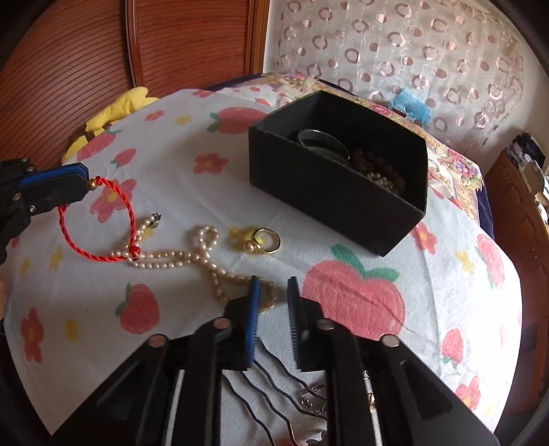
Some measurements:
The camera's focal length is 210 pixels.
* **the spot at pixel (247, 69) z-depth:** 39.3 in
* **depth of the spot at pixel (331, 182):** 5.0 in
* **the spot at pixel (269, 65) observed depth:** 67.0 in
* **Euclidean distance the spot at pixel (440, 260) to the spot at pixel (219, 330):** 7.6 in
* **lens-to-spot at pixel (219, 330) distance:** 3.0 in
* **d(the spot at pixel (247, 69), the spot at pixel (381, 150)):** 48.6 in
* **true distance the spot at pixel (269, 65) to the spot at pixel (138, 221):** 91.4 in
